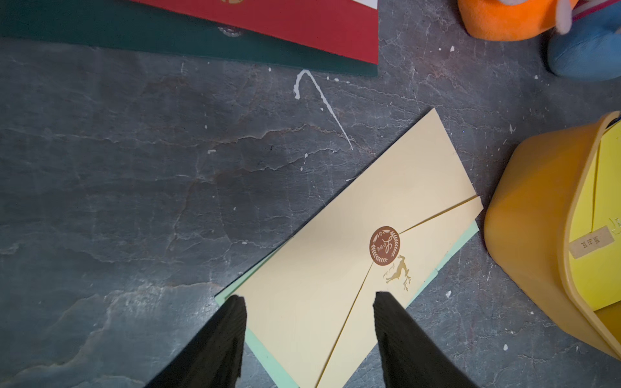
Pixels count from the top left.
[request] I want to know the distance between the gripper fingertips and the cream envelope at (352, 242). [cm]
[reply] 8.3
